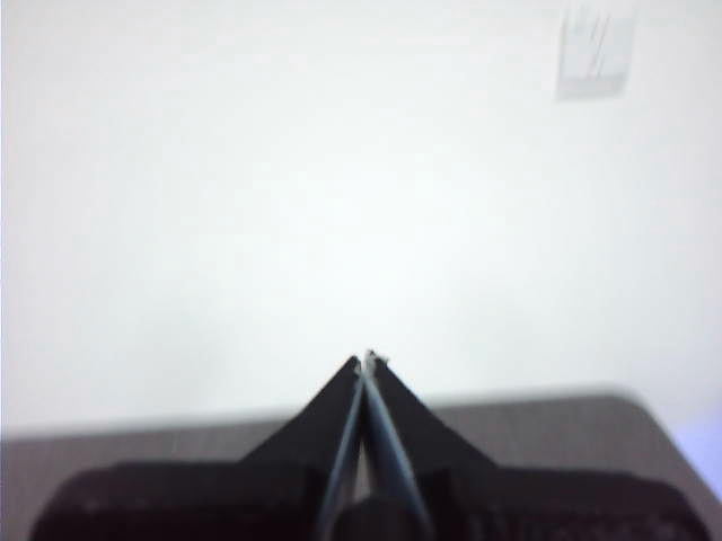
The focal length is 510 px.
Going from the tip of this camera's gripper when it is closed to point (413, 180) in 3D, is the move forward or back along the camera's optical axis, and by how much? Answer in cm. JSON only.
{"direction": "forward", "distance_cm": 55.6}

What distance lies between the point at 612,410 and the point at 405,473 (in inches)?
32.32

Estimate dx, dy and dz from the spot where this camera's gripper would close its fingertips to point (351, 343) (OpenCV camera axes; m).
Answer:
(-0.029, 0.090, 0.653)

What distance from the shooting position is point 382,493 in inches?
4.14

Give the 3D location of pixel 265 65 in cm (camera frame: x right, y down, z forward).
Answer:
(-12.9, -25.2, 63.2)

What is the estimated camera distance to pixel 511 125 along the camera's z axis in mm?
661

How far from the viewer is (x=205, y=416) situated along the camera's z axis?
84.7cm

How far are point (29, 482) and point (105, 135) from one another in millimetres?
517

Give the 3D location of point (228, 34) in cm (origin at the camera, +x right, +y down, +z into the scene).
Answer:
(-17.1, -28.4, 61.8)

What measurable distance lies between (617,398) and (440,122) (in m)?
0.523

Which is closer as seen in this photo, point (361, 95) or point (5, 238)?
point (361, 95)

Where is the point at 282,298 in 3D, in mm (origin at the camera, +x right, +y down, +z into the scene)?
(-130, 44, 755)

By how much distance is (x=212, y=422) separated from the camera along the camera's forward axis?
2.768 feet

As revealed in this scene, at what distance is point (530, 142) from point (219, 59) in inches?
16.09

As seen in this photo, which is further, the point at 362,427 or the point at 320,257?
the point at 320,257

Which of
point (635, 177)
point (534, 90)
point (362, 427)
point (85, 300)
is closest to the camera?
point (362, 427)

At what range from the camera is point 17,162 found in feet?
2.217

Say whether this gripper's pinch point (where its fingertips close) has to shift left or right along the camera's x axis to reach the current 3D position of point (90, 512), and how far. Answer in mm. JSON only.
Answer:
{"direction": "left", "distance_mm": 29}

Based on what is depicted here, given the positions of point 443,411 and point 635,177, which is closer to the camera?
point 635,177

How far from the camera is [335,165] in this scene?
0.681m

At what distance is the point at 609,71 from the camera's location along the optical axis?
0.635 m

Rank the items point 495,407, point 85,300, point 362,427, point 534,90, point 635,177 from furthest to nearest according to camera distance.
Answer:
1. point 495,407
2. point 85,300
3. point 635,177
4. point 534,90
5. point 362,427

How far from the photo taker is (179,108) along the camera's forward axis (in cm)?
65.1

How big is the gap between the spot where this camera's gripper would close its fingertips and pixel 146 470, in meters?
0.081

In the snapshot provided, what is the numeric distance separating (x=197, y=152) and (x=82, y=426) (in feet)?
1.686

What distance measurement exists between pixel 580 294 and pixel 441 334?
212 mm

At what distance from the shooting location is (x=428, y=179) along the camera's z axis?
68.9cm
